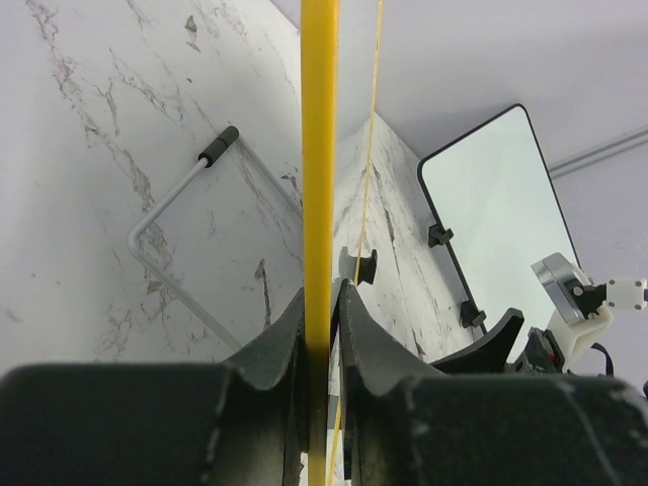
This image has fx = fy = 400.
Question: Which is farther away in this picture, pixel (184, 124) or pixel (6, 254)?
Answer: Pixel (184, 124).

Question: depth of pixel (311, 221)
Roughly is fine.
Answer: 8 cm.

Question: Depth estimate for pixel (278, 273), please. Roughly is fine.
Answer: 29 cm.

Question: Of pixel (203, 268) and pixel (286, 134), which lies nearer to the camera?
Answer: Pixel (203, 268).

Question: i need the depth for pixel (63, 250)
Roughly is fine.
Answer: 17 cm.

